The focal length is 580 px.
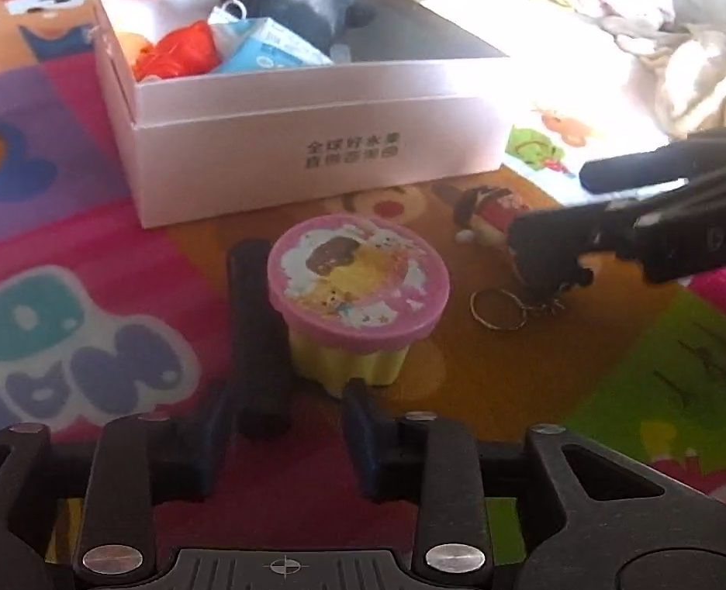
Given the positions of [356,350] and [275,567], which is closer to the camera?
[275,567]

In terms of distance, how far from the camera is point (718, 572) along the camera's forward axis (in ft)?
0.183

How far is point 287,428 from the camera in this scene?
6.87 inches

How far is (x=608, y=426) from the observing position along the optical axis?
19.4 centimetres

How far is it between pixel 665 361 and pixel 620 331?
0.96 inches

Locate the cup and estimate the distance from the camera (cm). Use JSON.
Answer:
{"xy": [355, 312], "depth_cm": 15.8}

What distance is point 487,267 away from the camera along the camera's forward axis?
25.4 cm

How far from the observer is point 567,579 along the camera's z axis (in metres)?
0.059

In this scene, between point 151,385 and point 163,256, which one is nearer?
point 151,385

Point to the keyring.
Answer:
[499, 308]

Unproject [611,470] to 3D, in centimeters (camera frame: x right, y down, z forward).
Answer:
(4.1, 2.9, 8.6)

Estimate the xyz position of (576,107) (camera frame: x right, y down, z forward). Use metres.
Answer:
(0.163, -0.136, 0.399)

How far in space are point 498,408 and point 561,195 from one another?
0.166m

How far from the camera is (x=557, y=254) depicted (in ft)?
0.687

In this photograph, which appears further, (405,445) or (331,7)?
(331,7)

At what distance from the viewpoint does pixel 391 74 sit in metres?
0.244

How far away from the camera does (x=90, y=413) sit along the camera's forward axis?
0.169 metres

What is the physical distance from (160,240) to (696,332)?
242 mm

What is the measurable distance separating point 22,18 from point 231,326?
1.317 ft
